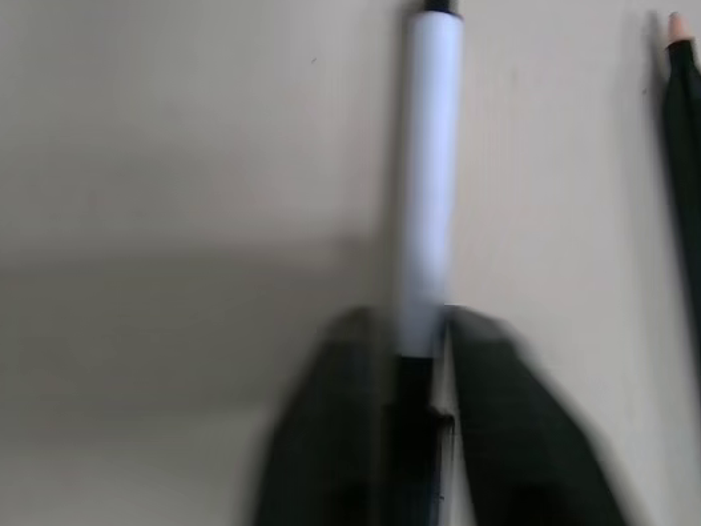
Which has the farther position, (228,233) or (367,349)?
(228,233)

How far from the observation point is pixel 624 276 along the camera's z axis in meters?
0.11

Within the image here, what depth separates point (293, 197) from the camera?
0.10 meters

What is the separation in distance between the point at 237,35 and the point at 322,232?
4.3 centimetres

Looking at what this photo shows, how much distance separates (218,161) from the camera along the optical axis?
0.337 ft

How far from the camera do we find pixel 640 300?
0.11 meters

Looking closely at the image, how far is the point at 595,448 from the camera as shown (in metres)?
0.07

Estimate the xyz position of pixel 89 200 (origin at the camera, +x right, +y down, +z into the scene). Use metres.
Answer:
(-0.049, -0.012, 0.100)

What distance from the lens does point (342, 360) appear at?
3.07 inches

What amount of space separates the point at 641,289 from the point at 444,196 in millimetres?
50

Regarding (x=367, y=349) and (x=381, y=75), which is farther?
(x=381, y=75)

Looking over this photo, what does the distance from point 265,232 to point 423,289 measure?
1.27 inches

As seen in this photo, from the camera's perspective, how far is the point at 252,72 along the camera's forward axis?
0.340 ft

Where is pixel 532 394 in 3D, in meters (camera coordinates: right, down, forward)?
(0.026, 0.018, 0.072)

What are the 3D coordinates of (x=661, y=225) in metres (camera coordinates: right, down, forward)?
(0.070, -0.008, 0.114)

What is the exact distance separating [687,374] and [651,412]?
0.47 inches

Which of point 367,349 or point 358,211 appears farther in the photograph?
point 358,211

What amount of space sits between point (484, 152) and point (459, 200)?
11mm

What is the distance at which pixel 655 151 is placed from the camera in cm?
11.5

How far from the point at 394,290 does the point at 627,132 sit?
63 millimetres

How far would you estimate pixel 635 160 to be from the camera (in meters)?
0.11
